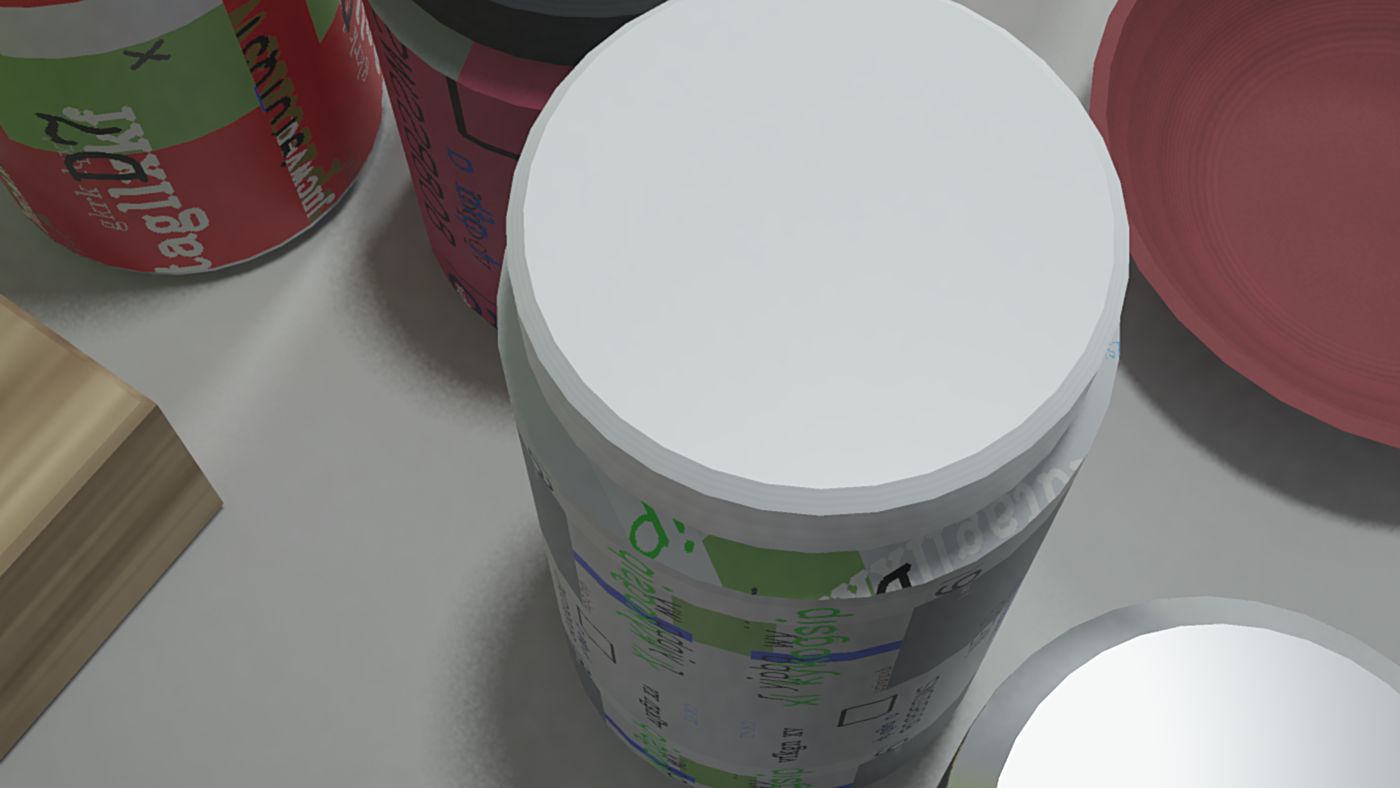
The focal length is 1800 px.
The surface at column 299, row 126 has a depth from the camera of 30.8 centimeters.
Of the surface at column 374, row 138 and the jar at column 803, row 368, the one in front from the camera's view is the jar at column 803, row 368.
Between the surface at column 223, row 263 and the surface at column 858, row 127, the one that comes first in depth is the surface at column 858, row 127.
A straight line from the surface at column 683, row 141 to the jar at column 803, row 368 would be 2.9 centimeters long.
